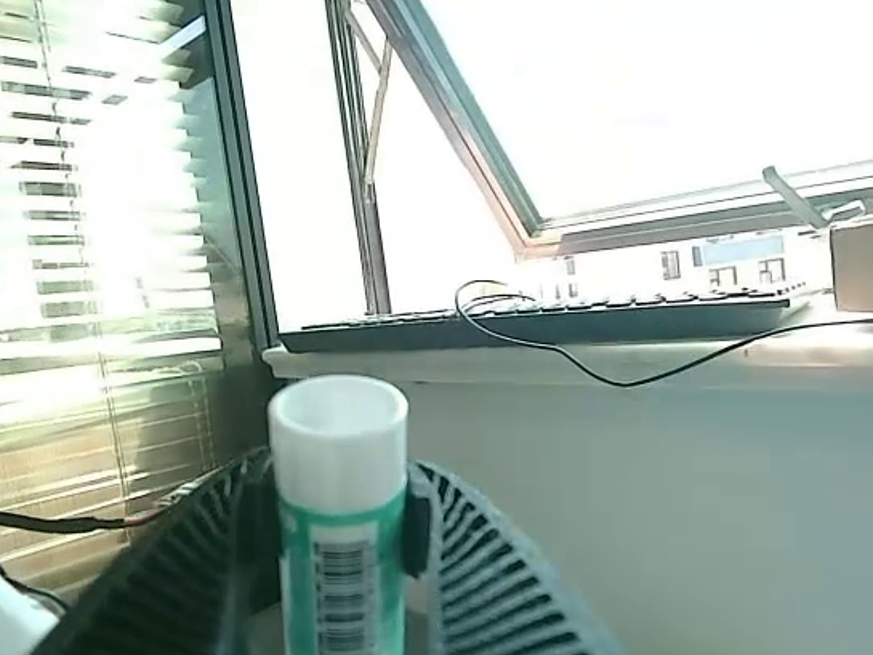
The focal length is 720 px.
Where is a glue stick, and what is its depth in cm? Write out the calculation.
Pixel: (340, 546)
Opposite edges: (282, 546), (401, 546)
Size in pixels = 401 - 282 = 119 px
True size ≈ 1.9 cm
Distance from the camera = focal length · true size / size in pixels = 720 · 1.9 / 119 = 11.5 cm
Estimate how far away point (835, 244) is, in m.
0.42
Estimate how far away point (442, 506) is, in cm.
10.9
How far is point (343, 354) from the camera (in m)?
0.69
